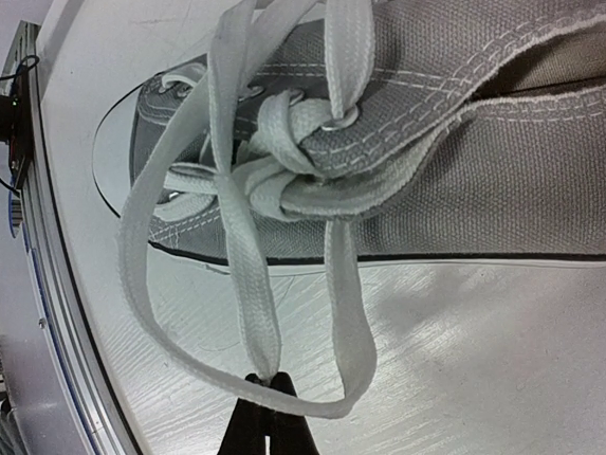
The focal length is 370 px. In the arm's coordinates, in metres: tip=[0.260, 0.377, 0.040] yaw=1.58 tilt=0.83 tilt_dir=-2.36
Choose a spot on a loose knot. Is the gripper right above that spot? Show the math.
Loose knot: at (288, 153)
Where the gripper would land: (346, 346)
Offset right in the picture ~ 0.017 m, ignoring height (the point only appears left of the landing spot because of the viewpoint)
Offset up in the picture ~ 0.060 m
Picture right, in the arm's axes = (cos(yaw), sin(yaw)) = (cos(1.58), sin(1.58)) = (-0.009, 1.000)
Picture up, in the arm's axes = (-sin(yaw), cos(yaw)) = (-1.000, -0.009)
Move = offset right * picture right + offset up * picture up = 0.017 * (-0.009, 1.000) + 0.060 * (-1.000, -0.009) = (-0.060, 0.016) m
Target = tip + move = (0.260, 0.377) + (-0.060, 0.016) = (0.200, 0.393) m
Length of the move = sqrt((-0.060)**2 + 0.016**2) = 0.062 m
Lined up (within 0.02 m)? 0.062 >= 0.02, so no
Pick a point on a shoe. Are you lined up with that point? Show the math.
Shoe: at (467, 127)
Where the gripper would land: (346, 346)
Offset right in the picture ~ 0.052 m
Offset up in the picture ~ 0.064 m
Picture right, in the arm's axes = (cos(yaw), sin(yaw)) = (cos(1.58), sin(1.58)) = (-0.009, 1.000)
Picture up, in the arm's axes = (-sin(yaw), cos(yaw)) = (-1.000, -0.009)
Move = offset right * picture right + offset up * picture up = 0.052 * (-0.009, 1.000) + 0.064 * (-1.000, -0.009) = (-0.064, 0.051) m
Target = tip + move = (0.260, 0.377) + (-0.064, 0.051) = (0.196, 0.428) m
Length of the move = sqrt((-0.064)**2 + 0.051**2) = 0.082 m
Lined up (within 0.02 m)? 0.082 >= 0.02, so no
